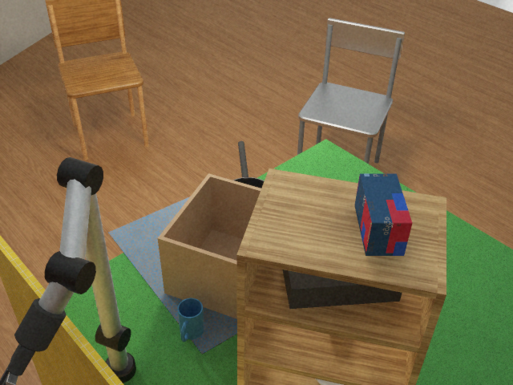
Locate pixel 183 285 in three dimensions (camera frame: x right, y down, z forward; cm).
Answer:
(-20.0, 25.6, 164.6)

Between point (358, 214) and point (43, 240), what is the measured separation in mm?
2427

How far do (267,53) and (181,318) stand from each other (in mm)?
3514

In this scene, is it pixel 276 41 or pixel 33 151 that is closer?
pixel 33 151

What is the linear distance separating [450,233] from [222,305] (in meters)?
0.797

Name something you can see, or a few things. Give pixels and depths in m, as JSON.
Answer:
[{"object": "mug", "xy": [191, 324], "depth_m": 1.547}]

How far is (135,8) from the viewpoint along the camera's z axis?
5.352 metres

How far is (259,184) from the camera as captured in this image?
1.972m

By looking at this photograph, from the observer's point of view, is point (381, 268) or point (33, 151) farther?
point (33, 151)

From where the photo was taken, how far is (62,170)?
43.06 inches

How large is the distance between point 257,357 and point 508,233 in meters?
2.433

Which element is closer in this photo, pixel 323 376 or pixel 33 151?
pixel 323 376

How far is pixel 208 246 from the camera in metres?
1.849

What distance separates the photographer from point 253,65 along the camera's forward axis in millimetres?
4585

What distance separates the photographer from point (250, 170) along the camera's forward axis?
11.771 feet

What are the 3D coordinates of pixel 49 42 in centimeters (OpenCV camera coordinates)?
(-167.1, -120.6, 481.1)

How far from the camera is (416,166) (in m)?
3.647

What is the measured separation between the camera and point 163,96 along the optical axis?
4.213m
